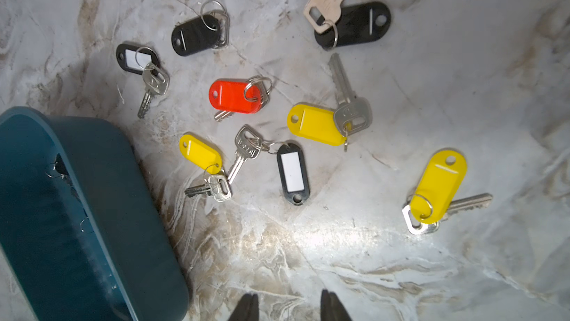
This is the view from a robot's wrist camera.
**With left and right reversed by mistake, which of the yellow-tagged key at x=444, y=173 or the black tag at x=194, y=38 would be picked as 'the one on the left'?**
the yellow-tagged key

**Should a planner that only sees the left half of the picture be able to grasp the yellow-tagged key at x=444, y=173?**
no

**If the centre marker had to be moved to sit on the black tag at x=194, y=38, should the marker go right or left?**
left

